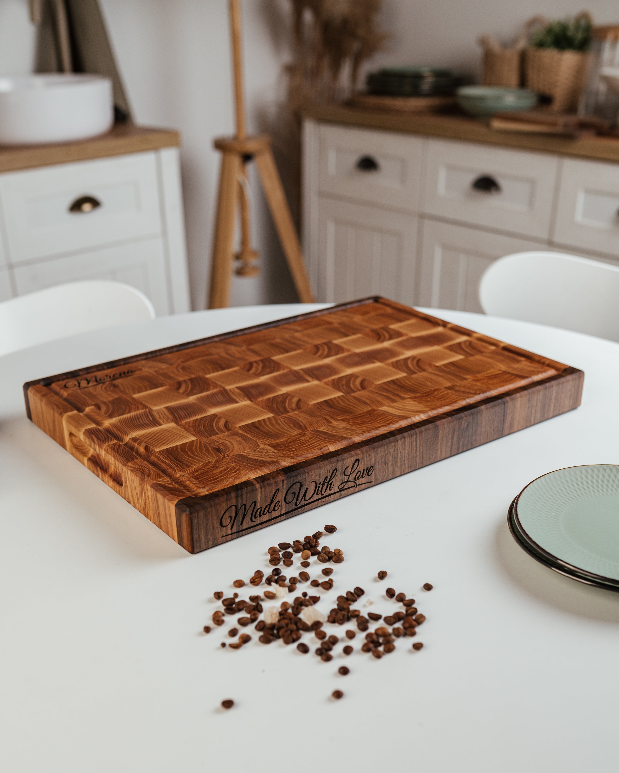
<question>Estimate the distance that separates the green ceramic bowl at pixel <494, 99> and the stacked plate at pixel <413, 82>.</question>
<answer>About 0.9ft</answer>
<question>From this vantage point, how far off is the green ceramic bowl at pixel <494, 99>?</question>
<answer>About 9.9ft</answer>
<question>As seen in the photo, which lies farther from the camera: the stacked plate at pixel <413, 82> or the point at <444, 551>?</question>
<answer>The stacked plate at pixel <413, 82></answer>
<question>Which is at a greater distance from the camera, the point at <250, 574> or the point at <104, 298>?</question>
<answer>The point at <104, 298></answer>
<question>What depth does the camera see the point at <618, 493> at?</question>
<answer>About 5.2ft</answer>
